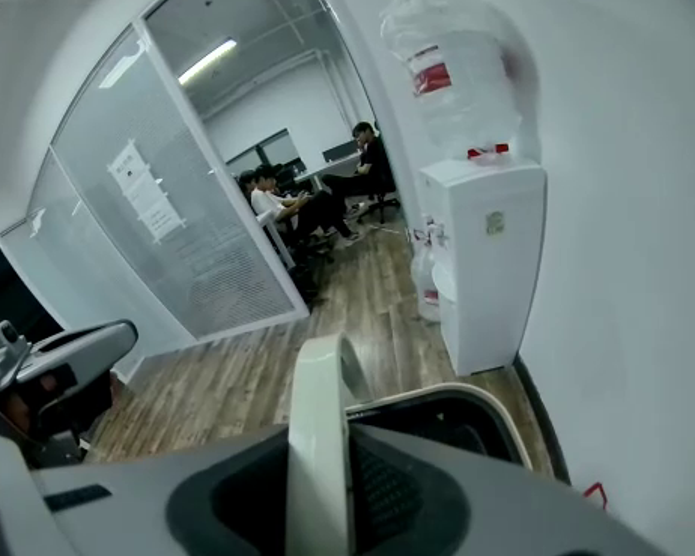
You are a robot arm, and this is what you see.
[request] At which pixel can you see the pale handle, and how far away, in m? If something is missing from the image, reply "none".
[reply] (315, 474), 0.07 m
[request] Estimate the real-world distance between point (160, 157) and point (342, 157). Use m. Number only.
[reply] 3.67
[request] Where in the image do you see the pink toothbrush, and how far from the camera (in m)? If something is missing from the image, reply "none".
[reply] none
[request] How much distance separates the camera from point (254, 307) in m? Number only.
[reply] 1.71
